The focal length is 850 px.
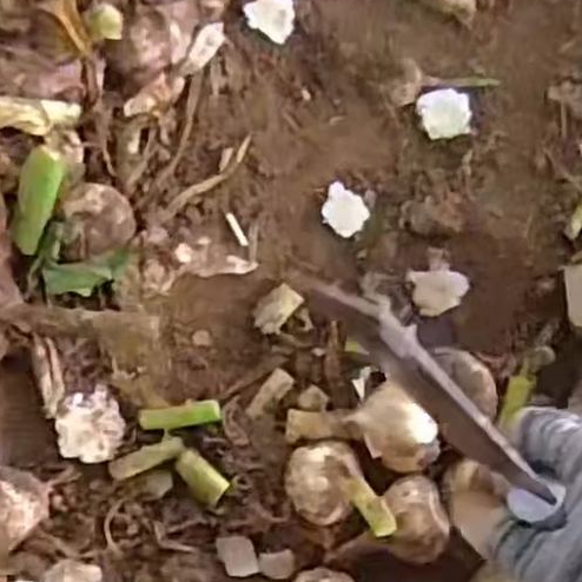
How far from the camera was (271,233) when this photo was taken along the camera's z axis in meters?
0.523

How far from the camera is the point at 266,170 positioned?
52.8 centimetres

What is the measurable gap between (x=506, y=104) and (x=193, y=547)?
0.332 metres

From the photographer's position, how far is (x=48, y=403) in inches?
19.74

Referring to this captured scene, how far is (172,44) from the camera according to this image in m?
0.493

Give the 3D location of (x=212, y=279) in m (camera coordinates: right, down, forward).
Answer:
(-0.048, -0.007, 0.517)

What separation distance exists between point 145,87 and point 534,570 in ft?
1.104

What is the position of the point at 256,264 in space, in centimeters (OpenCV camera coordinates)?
(-2.1, -1.6, 52.1)

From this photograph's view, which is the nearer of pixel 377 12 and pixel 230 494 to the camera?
pixel 230 494

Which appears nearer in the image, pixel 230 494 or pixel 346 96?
pixel 230 494

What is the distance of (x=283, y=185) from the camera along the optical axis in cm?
52.8

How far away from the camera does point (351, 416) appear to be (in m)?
0.484

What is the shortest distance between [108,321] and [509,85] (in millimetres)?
288

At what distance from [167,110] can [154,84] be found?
0.076 feet

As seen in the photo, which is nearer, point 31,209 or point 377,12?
point 31,209

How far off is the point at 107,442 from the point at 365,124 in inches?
9.83

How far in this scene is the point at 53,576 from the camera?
1.590 feet

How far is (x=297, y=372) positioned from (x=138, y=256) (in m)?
0.119

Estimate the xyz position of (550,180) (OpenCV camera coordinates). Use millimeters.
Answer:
(161, -68, 537)

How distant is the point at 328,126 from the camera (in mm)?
534

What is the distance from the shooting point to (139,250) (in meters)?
0.515
